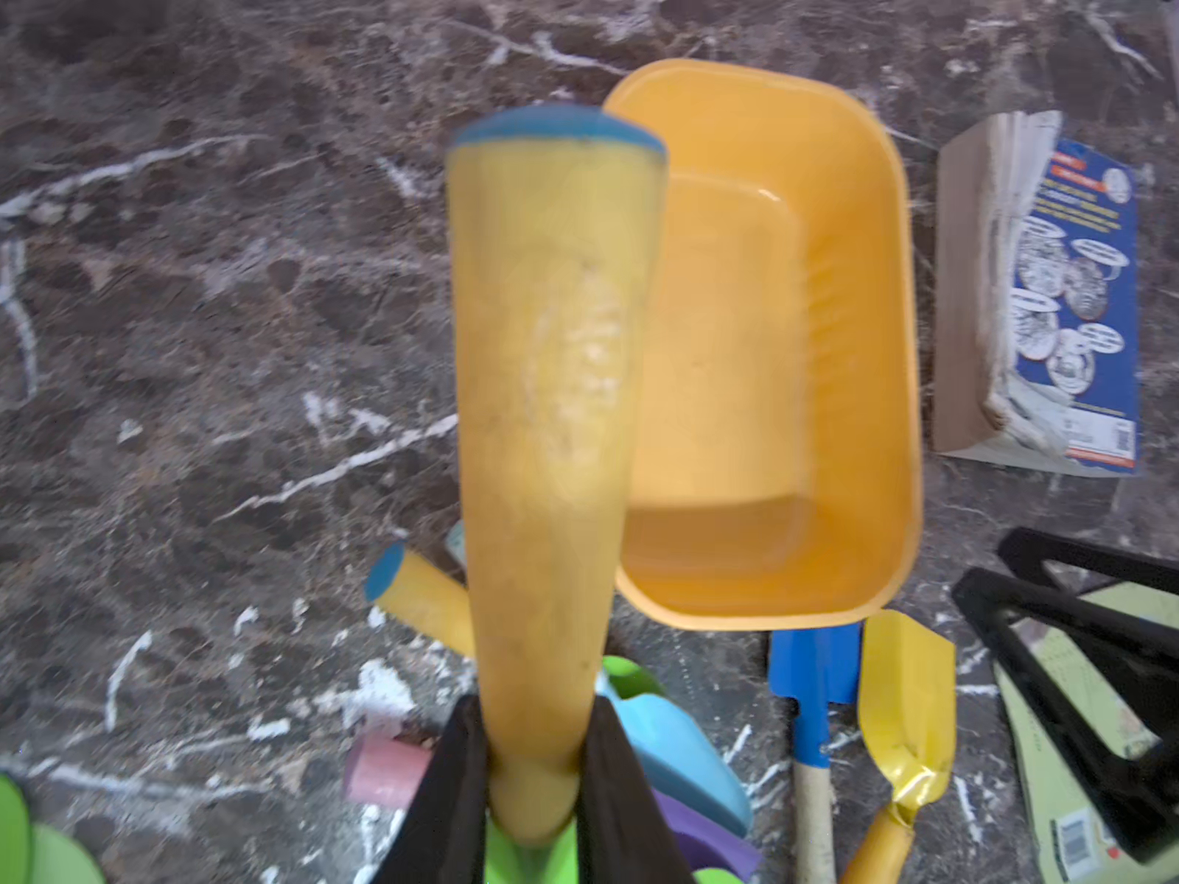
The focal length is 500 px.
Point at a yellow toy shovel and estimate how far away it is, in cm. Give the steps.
Pixel: (905, 667)
Edge pixels: (866, 747), (954, 755)
Size in pixels = √((954 - 866)² + (755 - 747)²) = 88 px
Actual size ≈ 5.1 cm
Distance from the camera = focal length × actual size / size in pixels = 500 × 5.1 / 88 = 29.0 cm
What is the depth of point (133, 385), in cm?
24.1
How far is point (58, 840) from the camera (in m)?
0.220
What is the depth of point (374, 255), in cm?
26.6
